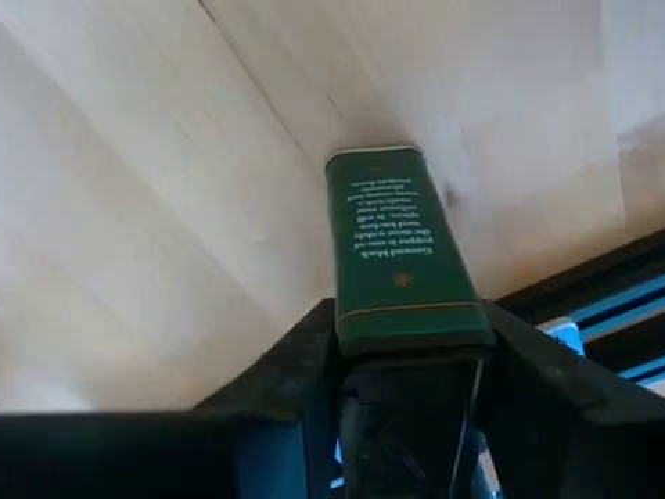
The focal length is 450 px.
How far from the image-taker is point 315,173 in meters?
0.15

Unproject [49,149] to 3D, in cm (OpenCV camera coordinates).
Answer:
(-8.4, -3.0, 13.7)

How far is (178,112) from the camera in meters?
0.13

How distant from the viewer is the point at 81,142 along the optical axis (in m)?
0.14

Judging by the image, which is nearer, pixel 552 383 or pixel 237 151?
pixel 552 383

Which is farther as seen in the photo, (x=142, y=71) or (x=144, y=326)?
(x=144, y=326)

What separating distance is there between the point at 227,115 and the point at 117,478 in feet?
0.38

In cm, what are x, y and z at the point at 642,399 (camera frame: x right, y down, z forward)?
(4.2, 2.0, 5.8)

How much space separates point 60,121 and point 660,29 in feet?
0.58

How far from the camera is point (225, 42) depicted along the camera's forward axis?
4.83 inches

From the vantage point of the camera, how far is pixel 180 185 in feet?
0.48

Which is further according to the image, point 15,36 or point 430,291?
point 15,36

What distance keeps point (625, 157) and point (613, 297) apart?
53 mm

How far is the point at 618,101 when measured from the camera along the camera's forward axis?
0.14m

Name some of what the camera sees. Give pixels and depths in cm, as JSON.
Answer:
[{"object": "dark green rectangular tin", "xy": [387, 237], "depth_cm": 10.3}]

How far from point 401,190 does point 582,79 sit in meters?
0.07

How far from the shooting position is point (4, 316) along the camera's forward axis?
172 millimetres

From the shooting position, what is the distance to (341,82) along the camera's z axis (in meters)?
0.13
